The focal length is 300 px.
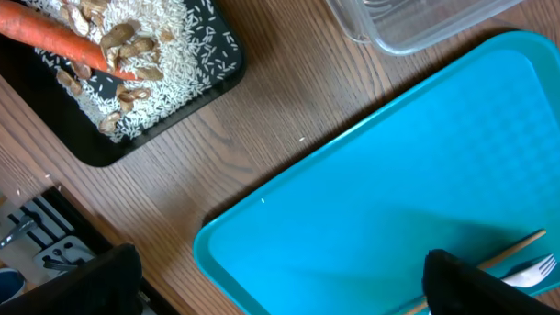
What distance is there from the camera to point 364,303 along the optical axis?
38.1 centimetres

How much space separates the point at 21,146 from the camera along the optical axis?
31.6 cm

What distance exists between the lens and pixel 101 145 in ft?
1.006

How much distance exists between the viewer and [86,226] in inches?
13.53

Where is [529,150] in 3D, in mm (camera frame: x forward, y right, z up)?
(299, 256, 8)

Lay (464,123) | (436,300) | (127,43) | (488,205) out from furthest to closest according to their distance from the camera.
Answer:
(488,205)
(464,123)
(127,43)
(436,300)

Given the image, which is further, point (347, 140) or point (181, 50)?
point (347, 140)

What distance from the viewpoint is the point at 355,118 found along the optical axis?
11.66 inches

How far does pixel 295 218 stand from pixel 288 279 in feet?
0.293

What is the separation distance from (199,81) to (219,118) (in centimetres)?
4.0

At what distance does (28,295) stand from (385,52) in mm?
288

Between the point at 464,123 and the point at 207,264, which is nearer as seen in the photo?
the point at 464,123

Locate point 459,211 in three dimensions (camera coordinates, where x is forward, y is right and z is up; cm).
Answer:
(32.9, 20.0, -6.0)

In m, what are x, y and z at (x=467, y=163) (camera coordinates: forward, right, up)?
(0.307, 0.196, -0.007)

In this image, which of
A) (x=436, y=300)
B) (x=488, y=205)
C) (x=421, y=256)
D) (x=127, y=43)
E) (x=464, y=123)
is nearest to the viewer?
(x=436, y=300)

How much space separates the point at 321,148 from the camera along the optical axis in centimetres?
29.9

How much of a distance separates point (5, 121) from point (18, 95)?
5.9 cm

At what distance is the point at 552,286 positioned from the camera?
1.138ft

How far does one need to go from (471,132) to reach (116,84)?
353 millimetres

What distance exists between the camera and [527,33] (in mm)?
252

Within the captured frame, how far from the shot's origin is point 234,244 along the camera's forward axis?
354 mm

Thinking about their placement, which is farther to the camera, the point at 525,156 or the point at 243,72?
the point at 525,156

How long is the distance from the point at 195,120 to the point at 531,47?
31.7cm
